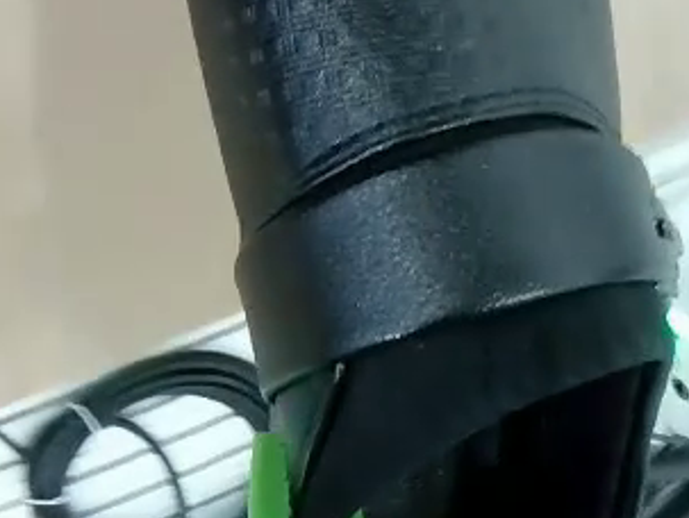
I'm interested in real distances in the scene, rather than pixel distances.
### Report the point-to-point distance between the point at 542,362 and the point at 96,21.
The distance is about 0.214 metres.

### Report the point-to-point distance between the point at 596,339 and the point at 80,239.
The distance is about 0.227 metres.

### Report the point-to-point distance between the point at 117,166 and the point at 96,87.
The distance is about 0.030 metres.

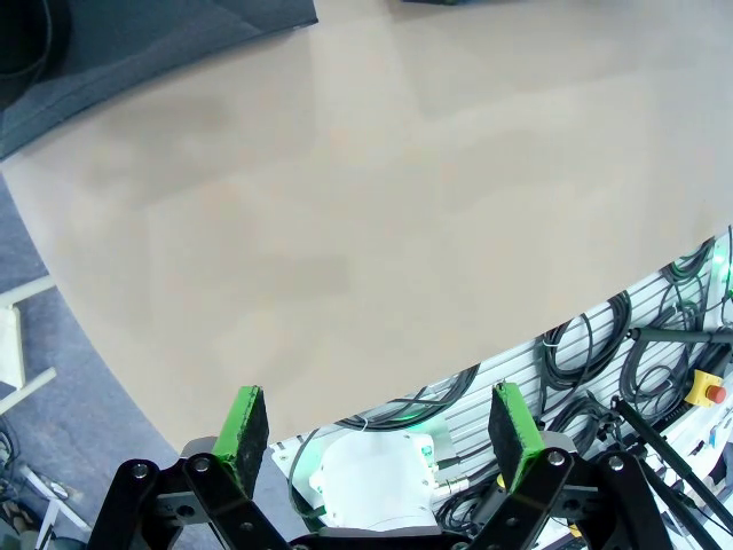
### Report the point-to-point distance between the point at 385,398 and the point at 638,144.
The distance is about 0.318 metres.

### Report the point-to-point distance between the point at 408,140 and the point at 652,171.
The distance is about 0.244 metres.

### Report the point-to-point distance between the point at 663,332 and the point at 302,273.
The distance is about 0.650 metres.

